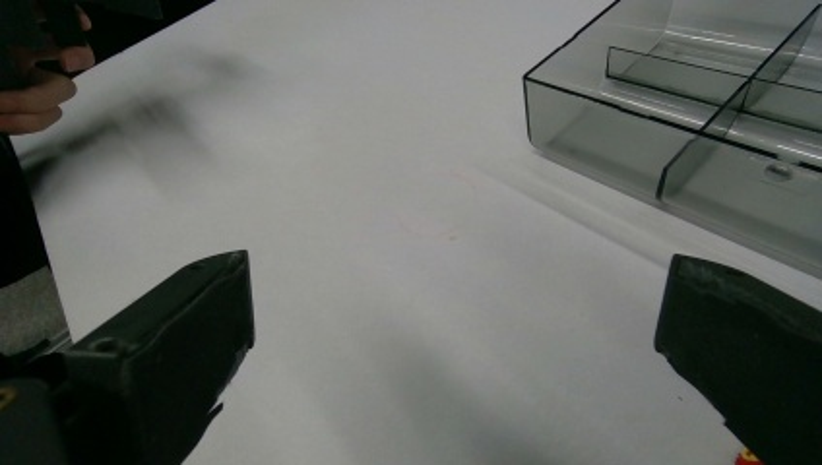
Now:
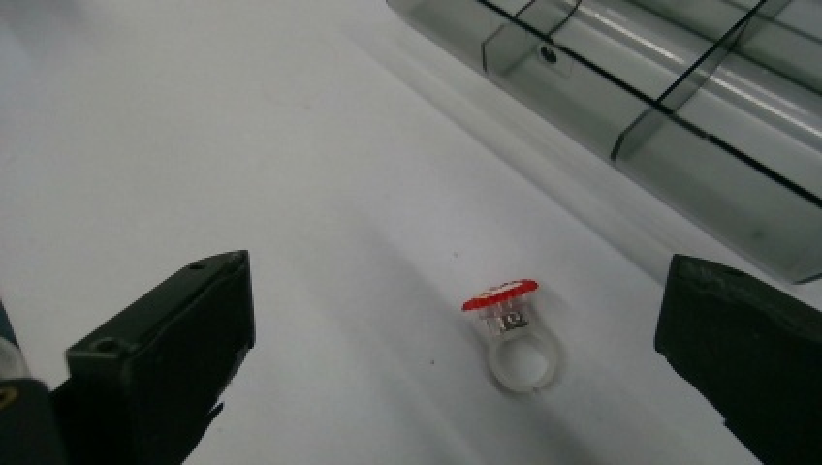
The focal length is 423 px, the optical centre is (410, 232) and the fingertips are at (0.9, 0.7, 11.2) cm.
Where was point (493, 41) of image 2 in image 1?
[678, 161]
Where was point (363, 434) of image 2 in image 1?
out of view
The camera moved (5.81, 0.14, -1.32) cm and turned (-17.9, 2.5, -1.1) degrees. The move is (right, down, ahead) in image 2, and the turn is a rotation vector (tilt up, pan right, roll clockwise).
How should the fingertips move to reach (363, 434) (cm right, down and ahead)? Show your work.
Same point in image 1: out of view, so can't triangulate
Estimated depth ≈ 13.6 cm
Right of the camera = (x - centre x) × depth / focal length = (363 - 410) × 13.6 / 423 = -1.5 cm
Down from the camera = (y - centre y) × depth / focal length = (434 - 232) × 13.6 / 423 = 6.5 cm
Offset = (right, down, depth) - fingertips = (-1.5, 6.5, 13.6) - (0.9, 0.7, 11.2) = (-2.4, 5.8, 2.4) cm
Between the fingers? no
